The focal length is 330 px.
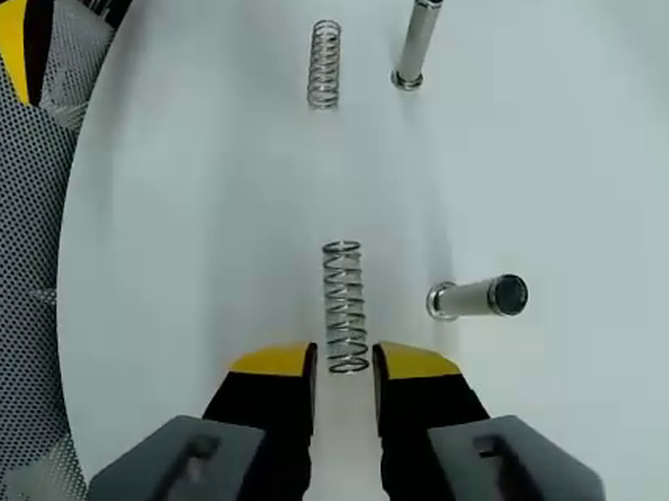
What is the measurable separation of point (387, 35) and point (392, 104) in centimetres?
5.8

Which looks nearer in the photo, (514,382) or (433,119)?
(514,382)

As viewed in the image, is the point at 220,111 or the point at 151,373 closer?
the point at 151,373

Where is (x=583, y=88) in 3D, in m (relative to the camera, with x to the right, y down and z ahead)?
(0.185, -0.112, 0.171)

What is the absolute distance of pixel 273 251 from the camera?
0.138 m

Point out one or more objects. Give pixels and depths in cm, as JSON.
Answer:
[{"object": "held spring", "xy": [345, 298], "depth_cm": 13.4}]

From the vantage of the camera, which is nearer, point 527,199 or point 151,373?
point 151,373

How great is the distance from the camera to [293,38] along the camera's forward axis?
169 mm

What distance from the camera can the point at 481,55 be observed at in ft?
0.560

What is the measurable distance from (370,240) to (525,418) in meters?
0.113

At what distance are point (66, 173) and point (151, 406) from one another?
158 millimetres

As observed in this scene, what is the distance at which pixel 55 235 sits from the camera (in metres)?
0.156

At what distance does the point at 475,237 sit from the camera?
0.142 metres

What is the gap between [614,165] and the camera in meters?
0.156

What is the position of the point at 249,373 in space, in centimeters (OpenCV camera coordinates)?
(-2.5, 3.7, 9.2)

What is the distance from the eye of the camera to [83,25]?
144 mm

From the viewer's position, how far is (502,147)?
0.154 m

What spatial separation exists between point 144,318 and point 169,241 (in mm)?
37
